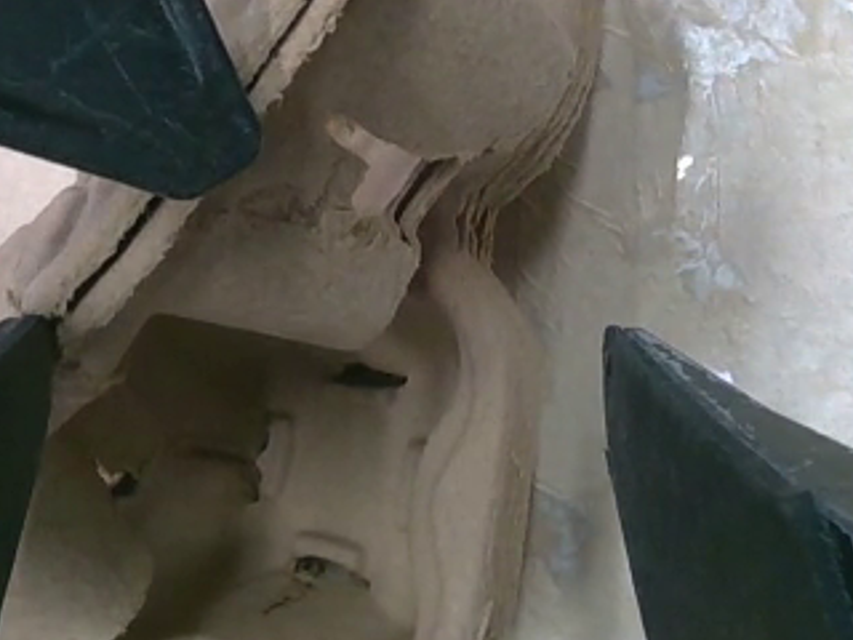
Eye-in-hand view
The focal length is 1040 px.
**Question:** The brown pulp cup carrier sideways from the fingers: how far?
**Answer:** left 1.7 centimeters

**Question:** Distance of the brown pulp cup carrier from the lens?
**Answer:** approx. 24.2 centimeters

